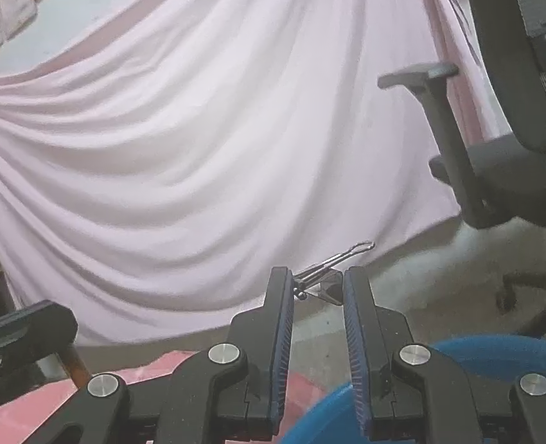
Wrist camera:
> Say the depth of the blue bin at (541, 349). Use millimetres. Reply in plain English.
The distance from the camera to the blue bin at (541, 349) is 242 mm.
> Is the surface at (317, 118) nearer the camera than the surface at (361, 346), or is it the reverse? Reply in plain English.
Comparing how far the surface at (317, 118) and the surface at (361, 346) are from the camera, the nearer is the surface at (361, 346).
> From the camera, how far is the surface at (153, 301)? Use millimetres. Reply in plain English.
In camera coordinates, the surface at (153, 301) has a depth of 1181 mm.
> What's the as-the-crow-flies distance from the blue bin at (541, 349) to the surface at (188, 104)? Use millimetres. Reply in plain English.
The Euclidean distance from the blue bin at (541, 349) to the surface at (188, 104) measures 971 mm.
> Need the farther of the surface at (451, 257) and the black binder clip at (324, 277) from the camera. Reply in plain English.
From the camera's viewpoint, the farther of the surface at (451, 257) and the black binder clip at (324, 277) is the surface at (451, 257).
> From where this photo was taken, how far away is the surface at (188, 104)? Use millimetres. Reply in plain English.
The z-distance from the camera to the surface at (188, 104) is 1007 mm.
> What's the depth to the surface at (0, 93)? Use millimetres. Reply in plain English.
The camera sees the surface at (0, 93) at a depth of 1076 mm.
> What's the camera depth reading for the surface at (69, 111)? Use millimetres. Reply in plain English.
The surface at (69, 111) appears at a camera distance of 1052 mm.
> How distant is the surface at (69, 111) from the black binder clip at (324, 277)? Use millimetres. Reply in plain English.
From the black binder clip at (324, 277) to the surface at (69, 111) it is 1174 mm.
